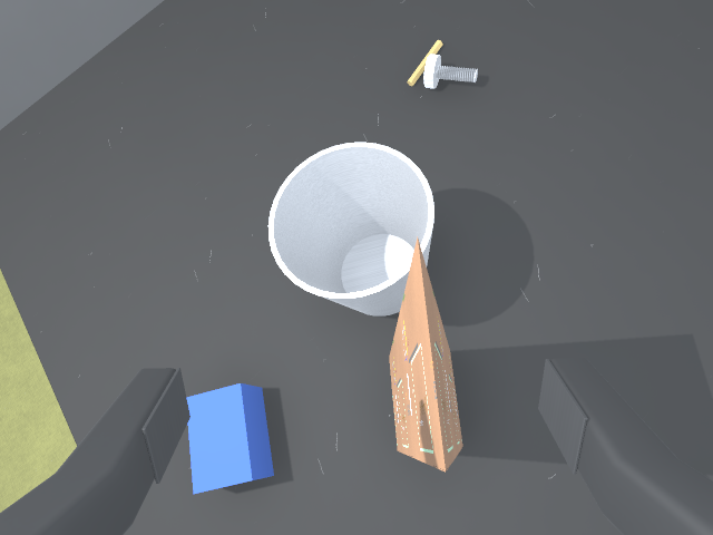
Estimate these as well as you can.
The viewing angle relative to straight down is 23°.
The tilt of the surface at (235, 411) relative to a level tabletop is 0°.
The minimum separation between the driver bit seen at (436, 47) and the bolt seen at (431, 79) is 6 mm.
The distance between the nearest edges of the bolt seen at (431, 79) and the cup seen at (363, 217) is 115 mm.
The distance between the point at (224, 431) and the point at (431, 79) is 283 mm.
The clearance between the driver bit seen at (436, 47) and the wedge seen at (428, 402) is 209 mm.
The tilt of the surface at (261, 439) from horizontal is 90°.
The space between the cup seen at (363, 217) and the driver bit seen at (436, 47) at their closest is 123 mm.
